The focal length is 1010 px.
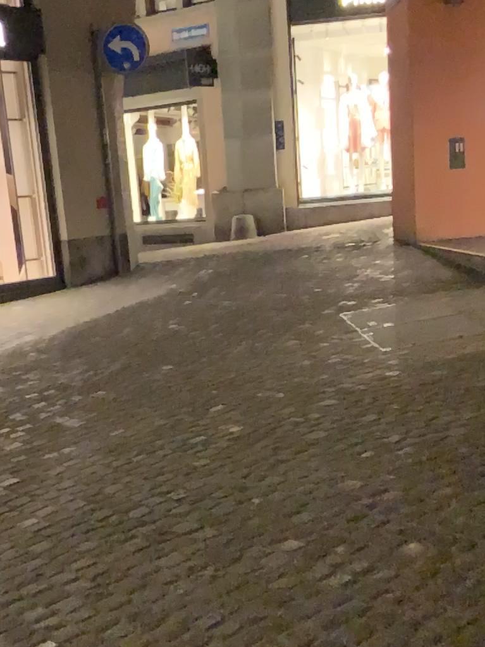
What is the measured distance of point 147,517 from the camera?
12.9 ft

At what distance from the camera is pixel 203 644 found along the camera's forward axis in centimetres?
284

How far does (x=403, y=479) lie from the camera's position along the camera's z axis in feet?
12.7

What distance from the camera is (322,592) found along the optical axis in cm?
304

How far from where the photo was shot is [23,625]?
10.2 feet

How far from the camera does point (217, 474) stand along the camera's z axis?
14.0 feet

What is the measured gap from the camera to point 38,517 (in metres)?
4.12
